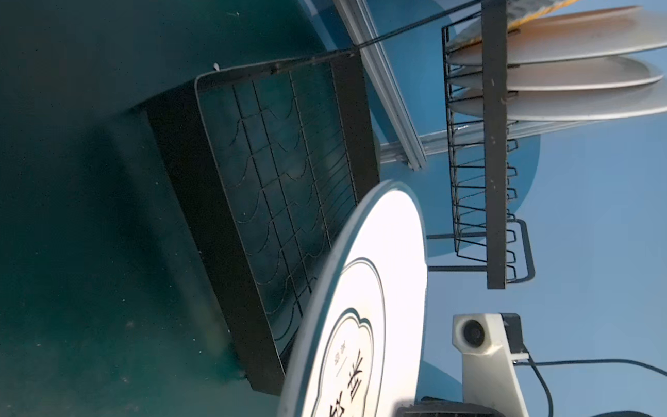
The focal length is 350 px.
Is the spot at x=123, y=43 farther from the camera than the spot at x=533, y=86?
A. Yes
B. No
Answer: B
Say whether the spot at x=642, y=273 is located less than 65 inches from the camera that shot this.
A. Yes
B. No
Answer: A
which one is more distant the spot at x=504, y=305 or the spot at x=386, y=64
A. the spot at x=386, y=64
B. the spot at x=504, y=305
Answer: B
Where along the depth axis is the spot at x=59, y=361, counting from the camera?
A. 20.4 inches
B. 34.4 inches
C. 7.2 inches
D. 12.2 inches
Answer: C
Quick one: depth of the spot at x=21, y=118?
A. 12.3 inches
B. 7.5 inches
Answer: B
